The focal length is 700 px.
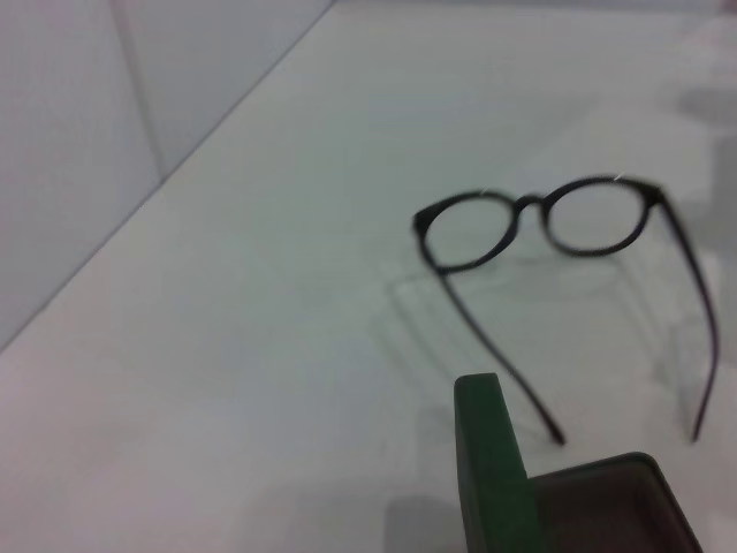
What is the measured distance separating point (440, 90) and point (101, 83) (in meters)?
0.292

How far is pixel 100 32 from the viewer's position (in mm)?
424

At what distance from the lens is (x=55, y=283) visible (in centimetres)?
43.3

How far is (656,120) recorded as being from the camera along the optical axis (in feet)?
1.804

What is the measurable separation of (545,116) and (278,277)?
269mm

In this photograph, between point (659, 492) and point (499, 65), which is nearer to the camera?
point (659, 492)

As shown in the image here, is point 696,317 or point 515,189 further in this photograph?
point 515,189

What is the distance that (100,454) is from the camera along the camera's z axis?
350 mm

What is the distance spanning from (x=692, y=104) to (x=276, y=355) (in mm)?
400

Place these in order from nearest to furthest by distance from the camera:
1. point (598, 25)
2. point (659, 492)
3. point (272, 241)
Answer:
1. point (659, 492)
2. point (272, 241)
3. point (598, 25)

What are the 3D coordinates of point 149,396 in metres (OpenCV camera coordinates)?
(-0.113, 0.062, 0.375)

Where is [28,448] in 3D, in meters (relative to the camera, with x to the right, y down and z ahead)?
(-0.167, 0.085, 0.355)

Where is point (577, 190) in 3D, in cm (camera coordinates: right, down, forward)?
(14.9, -6.2, 48.7)

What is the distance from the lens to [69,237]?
43.7cm

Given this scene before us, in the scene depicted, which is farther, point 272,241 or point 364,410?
point 272,241

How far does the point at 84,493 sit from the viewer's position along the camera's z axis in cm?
33.4

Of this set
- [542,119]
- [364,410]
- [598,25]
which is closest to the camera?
[364,410]

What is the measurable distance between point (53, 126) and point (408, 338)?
0.772ft

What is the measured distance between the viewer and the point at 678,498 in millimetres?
310

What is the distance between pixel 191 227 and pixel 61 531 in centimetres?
22.3

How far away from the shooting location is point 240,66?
59.7cm

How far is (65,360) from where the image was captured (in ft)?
1.306

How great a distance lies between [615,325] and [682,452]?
0.273 feet
